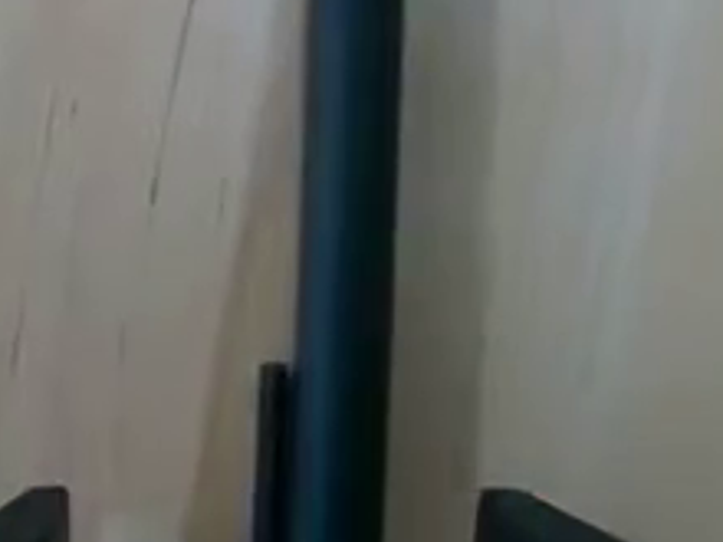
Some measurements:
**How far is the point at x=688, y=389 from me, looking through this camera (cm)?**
About 12.3 cm from the camera.

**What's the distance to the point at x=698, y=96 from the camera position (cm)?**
12.5 cm or so.

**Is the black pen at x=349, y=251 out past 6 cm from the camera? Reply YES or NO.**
YES.

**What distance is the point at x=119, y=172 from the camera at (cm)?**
About 11.7 cm.

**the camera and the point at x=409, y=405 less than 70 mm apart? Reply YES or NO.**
NO.

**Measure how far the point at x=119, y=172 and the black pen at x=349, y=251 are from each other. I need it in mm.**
The distance is about 27 mm.

